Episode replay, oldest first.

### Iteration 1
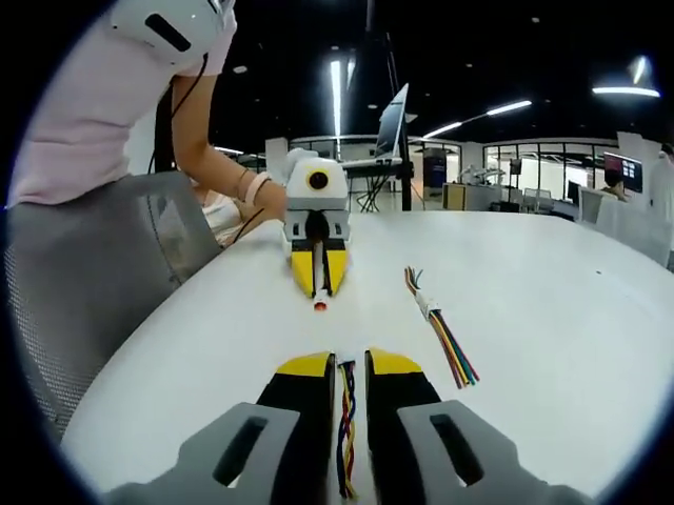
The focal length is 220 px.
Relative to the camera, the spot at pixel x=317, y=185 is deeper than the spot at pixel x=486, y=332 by eleven centimetres.

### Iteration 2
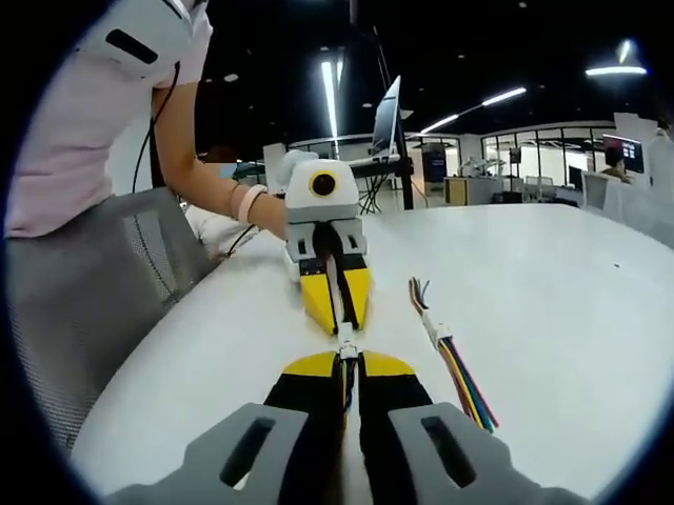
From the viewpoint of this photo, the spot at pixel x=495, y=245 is twenty-eight centimetres away.
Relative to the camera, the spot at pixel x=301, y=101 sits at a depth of three hundred thirty-nine centimetres.
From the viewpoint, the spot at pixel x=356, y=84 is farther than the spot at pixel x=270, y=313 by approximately two hundred eighty-seven centimetres.
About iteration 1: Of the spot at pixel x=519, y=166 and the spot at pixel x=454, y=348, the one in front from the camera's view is the spot at pixel x=454, y=348.
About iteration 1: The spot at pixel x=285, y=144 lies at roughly five hundred five centimetres from the camera.
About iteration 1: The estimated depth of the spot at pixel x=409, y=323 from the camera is sixteen centimetres.
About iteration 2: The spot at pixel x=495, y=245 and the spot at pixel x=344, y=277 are twenty-five centimetres apart.
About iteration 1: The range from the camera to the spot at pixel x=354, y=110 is four hundred twenty-one centimetres.
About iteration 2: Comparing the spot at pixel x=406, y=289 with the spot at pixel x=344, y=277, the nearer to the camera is the spot at pixel x=344, y=277.
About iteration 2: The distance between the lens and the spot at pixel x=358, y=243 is twenty centimetres.
